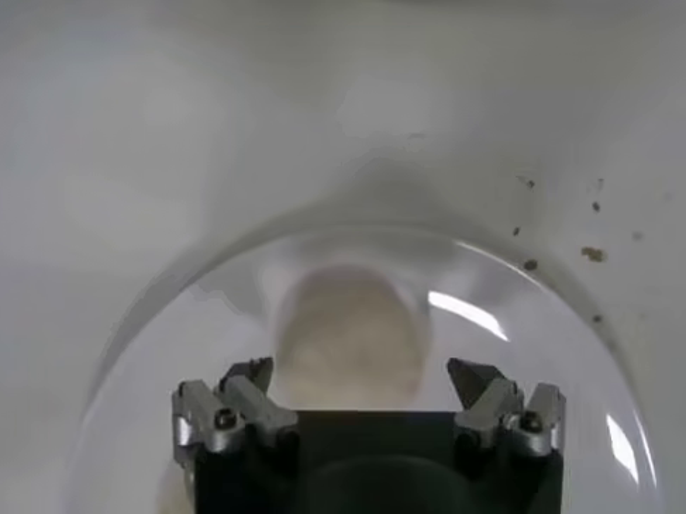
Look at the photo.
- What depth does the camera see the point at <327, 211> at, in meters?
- Maybe 0.27 meters.
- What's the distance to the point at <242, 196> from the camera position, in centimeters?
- I'd estimate 27 centimeters.
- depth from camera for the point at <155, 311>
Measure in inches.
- Roughly 10 inches.
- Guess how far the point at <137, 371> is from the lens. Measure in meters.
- It's about 0.24 meters away.
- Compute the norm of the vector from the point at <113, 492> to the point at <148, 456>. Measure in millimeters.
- Straight line: 24 millimeters.
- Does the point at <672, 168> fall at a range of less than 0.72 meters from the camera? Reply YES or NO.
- YES.
